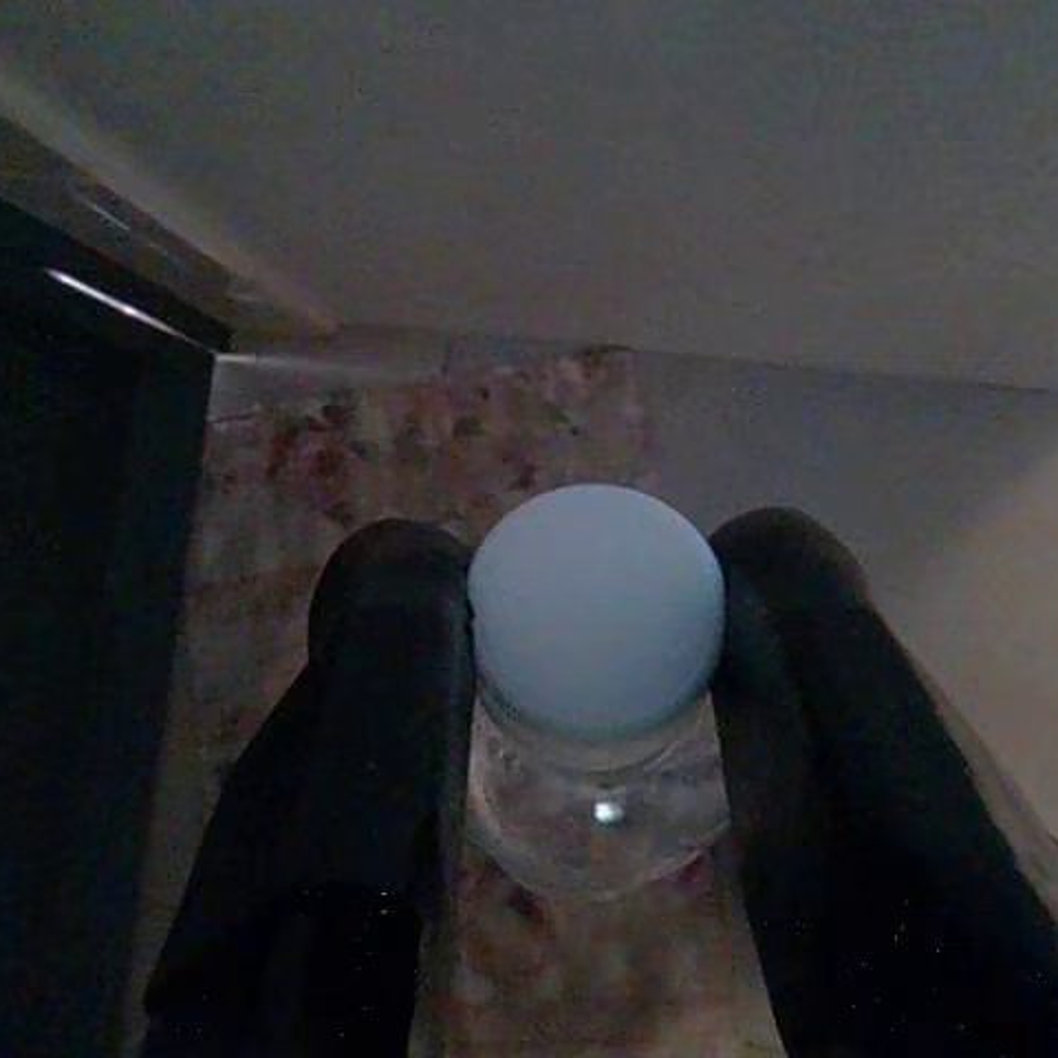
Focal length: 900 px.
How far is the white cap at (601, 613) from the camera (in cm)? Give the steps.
Real size ≈ 2.5 cm
Opposite edges: (474, 613), (721, 613)
Apparent size = 721 - 474 = 247 px
Depth = focal length × real size / apparent size = 900 × 2.5 / 247 = 9.1 cm
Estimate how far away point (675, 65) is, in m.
0.28
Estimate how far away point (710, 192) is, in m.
0.37
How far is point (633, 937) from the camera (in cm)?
64.6
